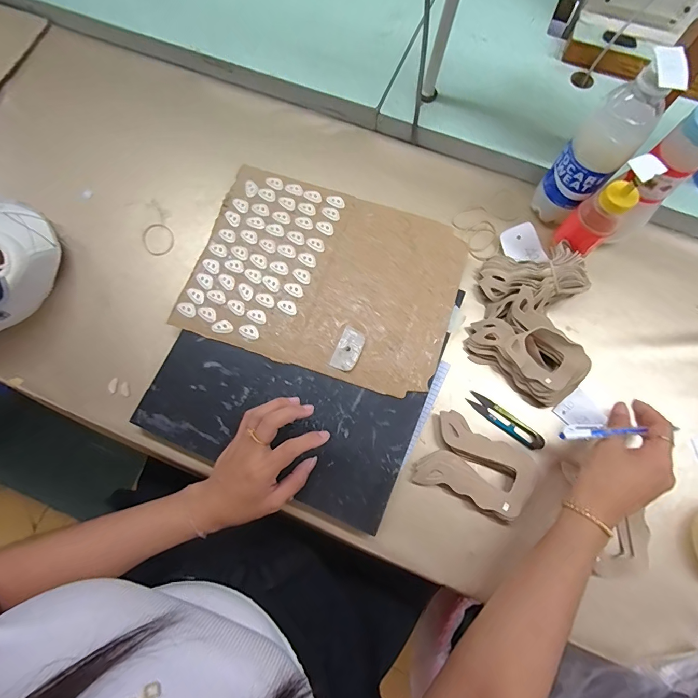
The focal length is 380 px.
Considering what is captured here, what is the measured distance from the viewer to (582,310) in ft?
1.60

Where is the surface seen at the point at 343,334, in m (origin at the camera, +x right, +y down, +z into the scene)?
(-0.007, -0.017, 0.448)

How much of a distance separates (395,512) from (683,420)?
0.35 metres

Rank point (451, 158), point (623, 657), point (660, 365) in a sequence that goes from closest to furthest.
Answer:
point (623, 657) < point (660, 365) < point (451, 158)

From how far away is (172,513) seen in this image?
37.5 cm

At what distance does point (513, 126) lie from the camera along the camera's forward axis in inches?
21.84

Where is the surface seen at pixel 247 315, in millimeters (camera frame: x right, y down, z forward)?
(-123, -41, 455)

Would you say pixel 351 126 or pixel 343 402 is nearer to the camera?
pixel 343 402

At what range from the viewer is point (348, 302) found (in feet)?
1.51

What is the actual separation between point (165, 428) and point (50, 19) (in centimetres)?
69.5

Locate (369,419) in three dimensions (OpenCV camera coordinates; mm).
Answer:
(23, 81, 429)

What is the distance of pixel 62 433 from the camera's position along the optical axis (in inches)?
43.18

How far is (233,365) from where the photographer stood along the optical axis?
17.53 inches

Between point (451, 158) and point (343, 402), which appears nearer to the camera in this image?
point (343, 402)

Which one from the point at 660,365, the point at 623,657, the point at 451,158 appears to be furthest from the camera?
the point at 451,158

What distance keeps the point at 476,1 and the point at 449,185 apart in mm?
306

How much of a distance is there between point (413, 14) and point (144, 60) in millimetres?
418

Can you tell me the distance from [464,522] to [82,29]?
905 millimetres

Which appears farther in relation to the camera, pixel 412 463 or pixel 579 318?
pixel 579 318

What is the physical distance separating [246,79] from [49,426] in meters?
1.09

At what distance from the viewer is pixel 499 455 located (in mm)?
425

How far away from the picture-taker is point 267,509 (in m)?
0.38

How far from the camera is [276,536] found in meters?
0.47
